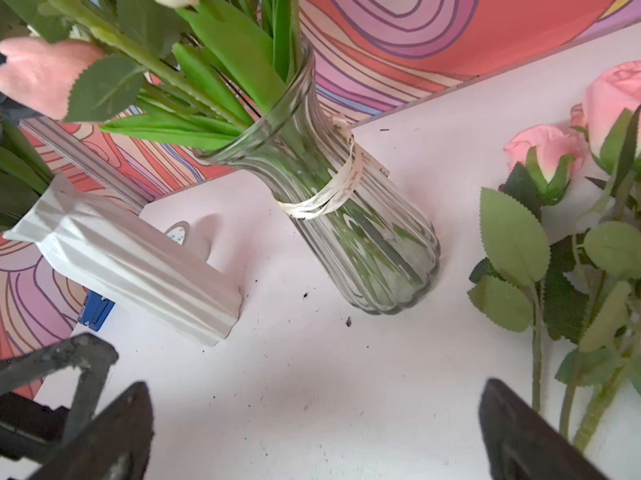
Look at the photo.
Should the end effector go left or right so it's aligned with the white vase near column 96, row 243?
left
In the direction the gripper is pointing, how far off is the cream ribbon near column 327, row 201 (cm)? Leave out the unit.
15.8
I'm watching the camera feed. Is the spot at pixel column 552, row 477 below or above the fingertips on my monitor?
below
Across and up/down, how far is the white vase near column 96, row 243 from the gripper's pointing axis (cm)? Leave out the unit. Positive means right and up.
[-21.4, -10.3]
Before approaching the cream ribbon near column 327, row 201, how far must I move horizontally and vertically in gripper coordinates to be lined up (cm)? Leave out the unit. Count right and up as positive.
[0.4, -2.7]
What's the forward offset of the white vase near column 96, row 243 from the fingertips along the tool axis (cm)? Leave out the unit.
22.2
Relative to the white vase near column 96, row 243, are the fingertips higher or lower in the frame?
lower
